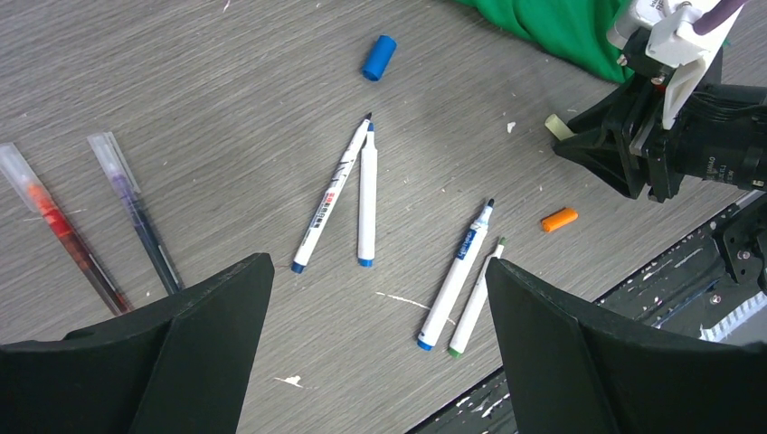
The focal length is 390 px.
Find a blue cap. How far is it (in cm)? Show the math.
Pixel: (384, 47)
Opposite edges: (369, 78), (389, 37)
Apparent span = √((389 - 369)² + (78 - 37)²) = 46 px
Actual span ≈ 3.4 cm
Distance = focal length · actual span / apparent span = 390 · 3.4 / 46 = 28.8 cm
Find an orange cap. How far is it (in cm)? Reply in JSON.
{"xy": [563, 217], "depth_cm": 35.0}
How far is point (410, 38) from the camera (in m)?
0.31
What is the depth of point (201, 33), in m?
0.27
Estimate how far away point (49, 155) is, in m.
0.26
